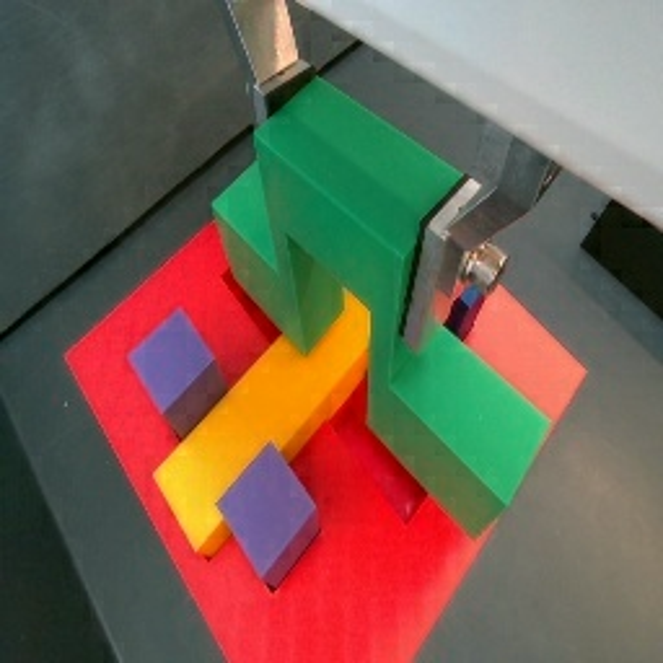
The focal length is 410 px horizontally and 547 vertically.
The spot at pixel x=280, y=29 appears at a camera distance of 140 mm.
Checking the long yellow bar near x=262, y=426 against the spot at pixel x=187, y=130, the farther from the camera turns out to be the spot at pixel x=187, y=130.
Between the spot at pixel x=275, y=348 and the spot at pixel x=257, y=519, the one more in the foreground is the spot at pixel x=257, y=519.
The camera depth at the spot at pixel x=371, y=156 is 130 mm.
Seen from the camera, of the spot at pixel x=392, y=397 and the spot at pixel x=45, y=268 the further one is the spot at pixel x=45, y=268.
